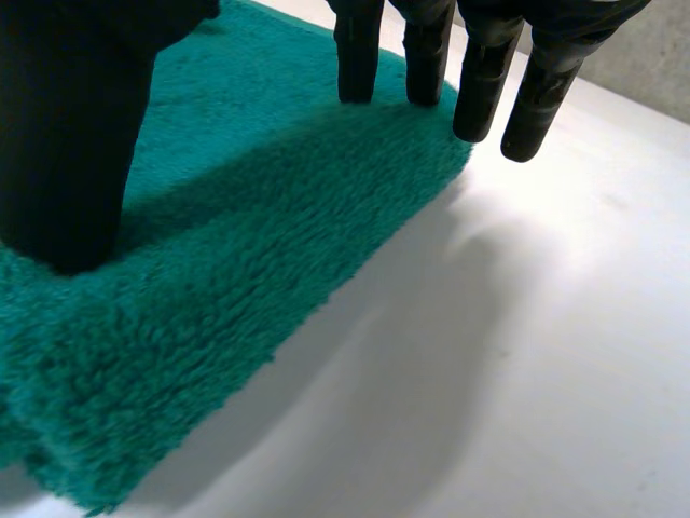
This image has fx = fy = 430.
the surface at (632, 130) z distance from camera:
44.0 centimeters
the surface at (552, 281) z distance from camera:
26.0 centimeters
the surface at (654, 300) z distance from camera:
26.5 centimeters
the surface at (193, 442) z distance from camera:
16.3 centimeters
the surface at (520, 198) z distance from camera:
31.6 centimeters
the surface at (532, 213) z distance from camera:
30.5 centimeters
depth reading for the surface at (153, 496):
14.9 centimeters
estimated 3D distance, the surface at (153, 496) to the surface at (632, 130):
51.8 centimeters
